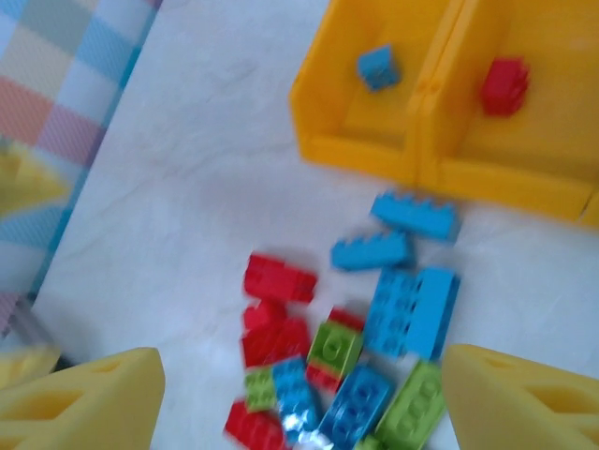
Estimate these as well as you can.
> how far ahead along the gripper direction is the blue brick @ <400, 211>
Roughly is fine.
Around 20 cm.
> how far ahead along the gripper direction is the lime plastic brick @ <413, 414>
Roughly is fine.
Around 11 cm.
> Based on the hand-eye camera, up or down to aim at the lime plastic brick @ <413, 414>?
Down.
> What's the lateral misalignment of the lime plastic brick @ <413, 414> relative to the jaws? Roughly is fine.
Right 8 cm.
> Can you confirm the blue brick @ <400, 211> lies to the right of the end effector?
Yes.
